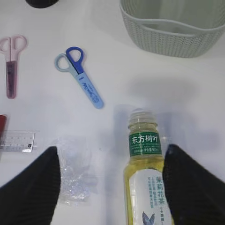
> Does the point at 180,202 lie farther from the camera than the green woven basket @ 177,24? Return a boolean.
False
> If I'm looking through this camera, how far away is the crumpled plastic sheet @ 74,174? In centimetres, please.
33.7
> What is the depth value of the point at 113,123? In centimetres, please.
35.1
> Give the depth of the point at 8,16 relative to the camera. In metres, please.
0.445
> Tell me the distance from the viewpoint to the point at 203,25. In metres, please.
0.379
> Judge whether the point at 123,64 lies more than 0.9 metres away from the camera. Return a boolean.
False
